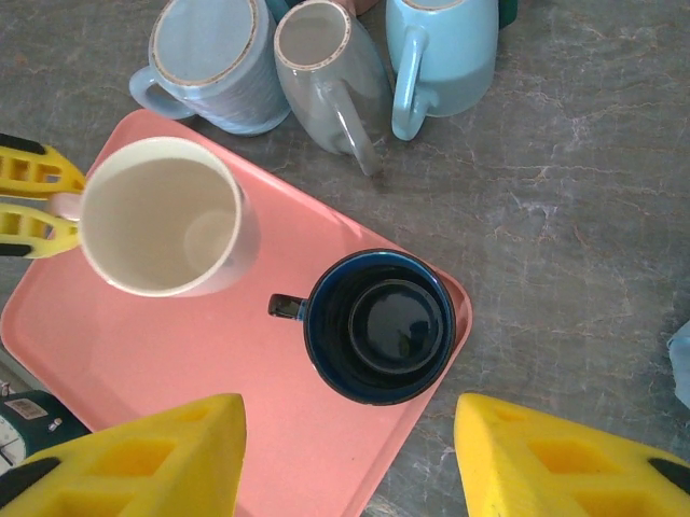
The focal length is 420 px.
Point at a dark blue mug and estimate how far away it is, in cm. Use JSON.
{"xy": [377, 326], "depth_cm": 32.0}
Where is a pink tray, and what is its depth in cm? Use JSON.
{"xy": [130, 345], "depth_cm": 37.6}
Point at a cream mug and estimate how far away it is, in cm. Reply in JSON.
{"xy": [163, 215], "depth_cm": 25.7}
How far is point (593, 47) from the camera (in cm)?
32.7
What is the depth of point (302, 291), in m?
0.346
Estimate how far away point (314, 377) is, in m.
0.332
